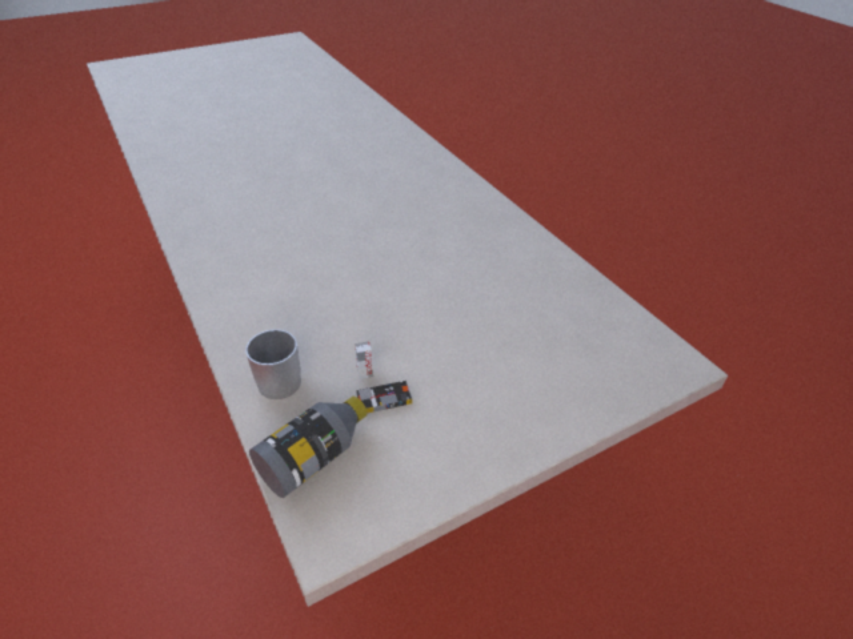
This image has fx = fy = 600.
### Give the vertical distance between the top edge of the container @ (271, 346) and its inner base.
62mm.

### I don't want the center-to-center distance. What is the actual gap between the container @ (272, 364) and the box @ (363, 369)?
72mm.

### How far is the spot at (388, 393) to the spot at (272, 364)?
149mm.

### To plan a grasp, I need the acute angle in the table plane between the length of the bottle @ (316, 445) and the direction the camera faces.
43 deg.

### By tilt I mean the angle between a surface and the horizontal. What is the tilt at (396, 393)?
0 deg.

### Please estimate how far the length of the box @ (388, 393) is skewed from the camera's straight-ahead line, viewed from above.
73 deg.

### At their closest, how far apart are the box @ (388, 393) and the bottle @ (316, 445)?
13mm.

